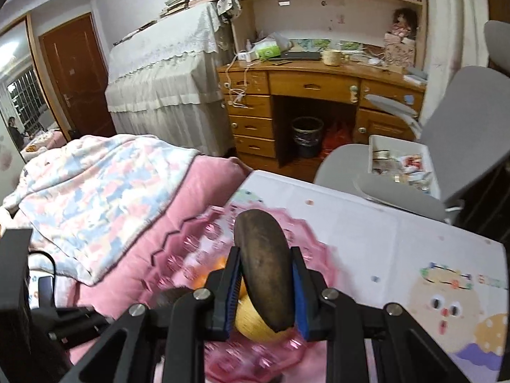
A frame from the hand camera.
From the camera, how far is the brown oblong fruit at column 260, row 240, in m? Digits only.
0.105
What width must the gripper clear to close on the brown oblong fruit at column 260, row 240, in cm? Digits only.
2.4
